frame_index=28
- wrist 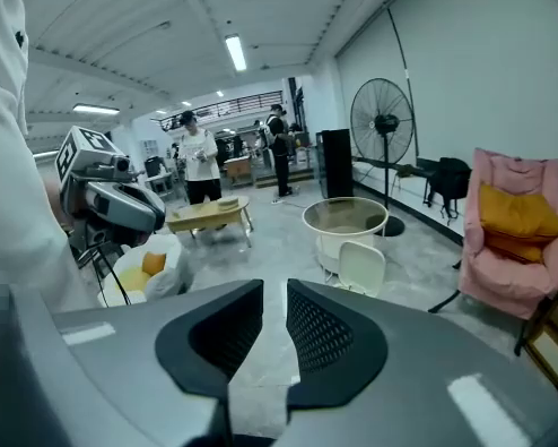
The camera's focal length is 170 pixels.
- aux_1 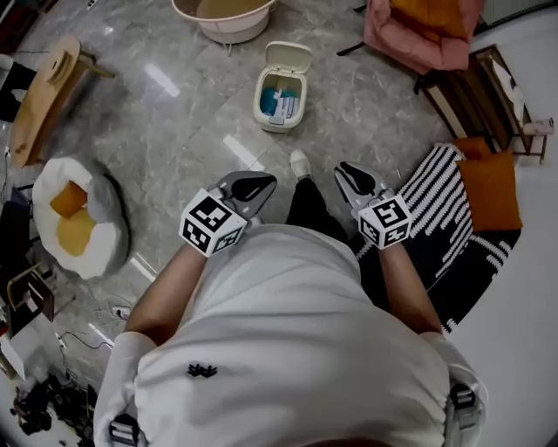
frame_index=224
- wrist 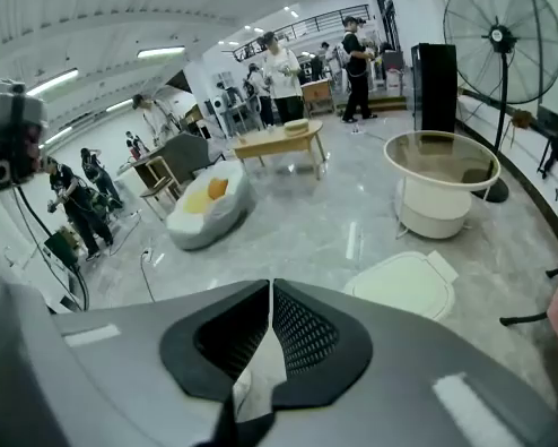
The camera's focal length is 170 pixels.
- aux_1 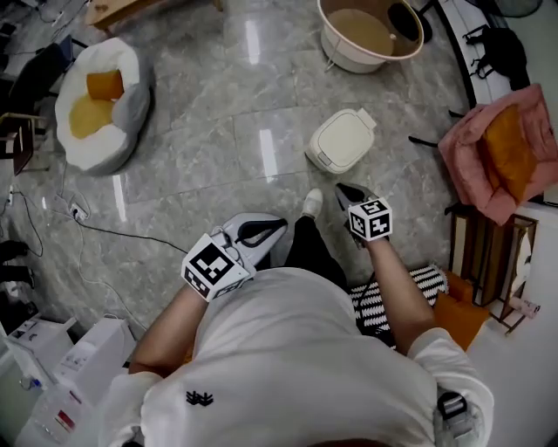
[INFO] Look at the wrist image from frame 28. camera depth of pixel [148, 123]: 4.22 m
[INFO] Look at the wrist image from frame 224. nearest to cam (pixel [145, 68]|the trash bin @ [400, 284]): the trash bin @ [400, 284]
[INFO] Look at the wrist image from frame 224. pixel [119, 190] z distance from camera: 3.09 m
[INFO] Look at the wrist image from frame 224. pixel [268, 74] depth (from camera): 1.73 m
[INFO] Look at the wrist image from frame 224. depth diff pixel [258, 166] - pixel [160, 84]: -1.94 m
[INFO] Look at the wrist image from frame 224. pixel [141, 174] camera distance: 2.11 m
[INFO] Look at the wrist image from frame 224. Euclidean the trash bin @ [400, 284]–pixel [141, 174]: 3.10 m
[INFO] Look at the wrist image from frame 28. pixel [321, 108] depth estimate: 3.51 m
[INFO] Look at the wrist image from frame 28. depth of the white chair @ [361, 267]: 0.61 m
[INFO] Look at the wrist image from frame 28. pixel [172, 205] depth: 3.83 m
